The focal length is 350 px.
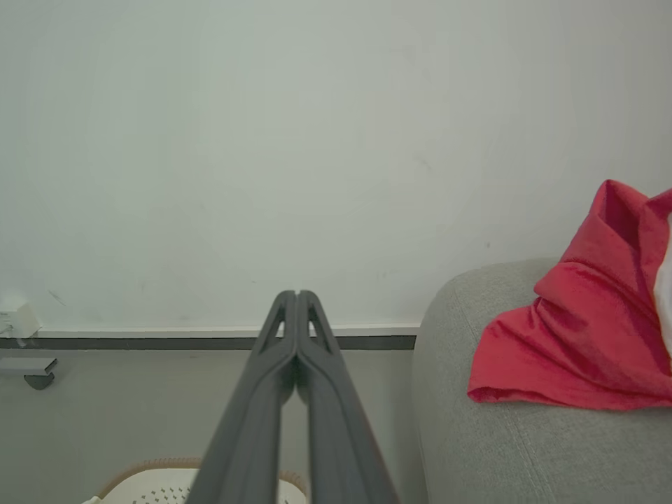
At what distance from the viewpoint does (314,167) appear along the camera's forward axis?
64.1cm

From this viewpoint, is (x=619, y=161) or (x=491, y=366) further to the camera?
(x=619, y=161)

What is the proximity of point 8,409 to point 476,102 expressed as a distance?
1174 mm

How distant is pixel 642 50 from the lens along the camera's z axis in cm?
54.2

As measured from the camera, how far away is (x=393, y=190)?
653 millimetres

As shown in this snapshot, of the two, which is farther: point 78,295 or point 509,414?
point 78,295

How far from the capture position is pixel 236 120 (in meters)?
0.612

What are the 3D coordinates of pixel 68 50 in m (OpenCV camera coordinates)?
(-0.476, -0.363, 0.572)

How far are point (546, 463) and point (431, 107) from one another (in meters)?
0.526

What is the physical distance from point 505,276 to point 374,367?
430mm

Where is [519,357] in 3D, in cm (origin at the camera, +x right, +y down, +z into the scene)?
(15.5, 9.0, 29.6)

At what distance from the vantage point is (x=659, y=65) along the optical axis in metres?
0.548

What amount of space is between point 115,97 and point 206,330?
0.532 meters

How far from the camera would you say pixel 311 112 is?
0.603 meters

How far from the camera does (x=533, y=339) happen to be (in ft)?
0.968

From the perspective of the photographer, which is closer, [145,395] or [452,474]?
[452,474]

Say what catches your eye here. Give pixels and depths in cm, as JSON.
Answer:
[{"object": "seat", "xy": [519, 448], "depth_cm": 24.6}]

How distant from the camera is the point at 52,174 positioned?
26.18 inches
